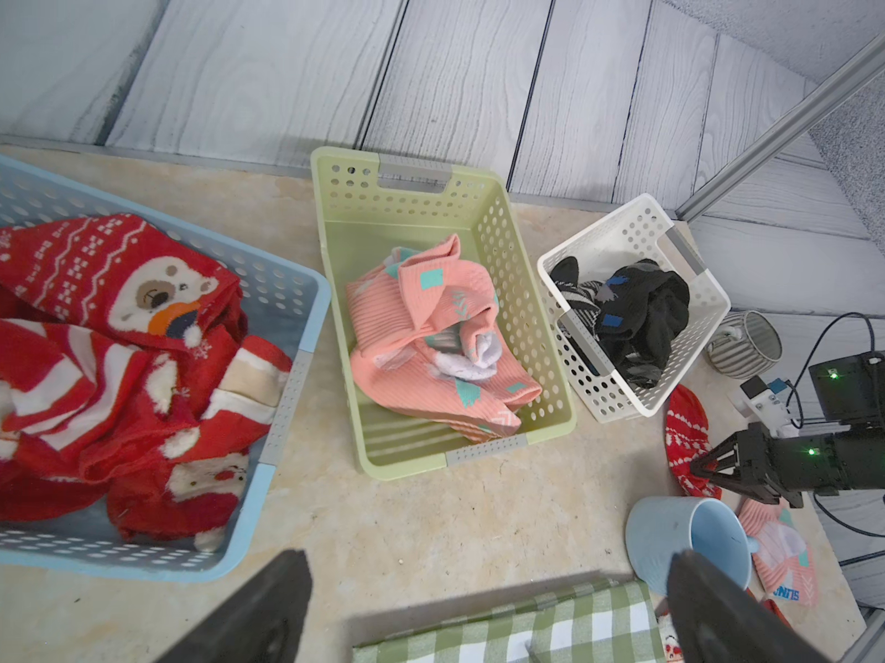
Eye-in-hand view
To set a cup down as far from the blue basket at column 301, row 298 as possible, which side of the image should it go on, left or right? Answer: Right.
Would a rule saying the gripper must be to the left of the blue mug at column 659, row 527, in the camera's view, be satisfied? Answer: Yes.
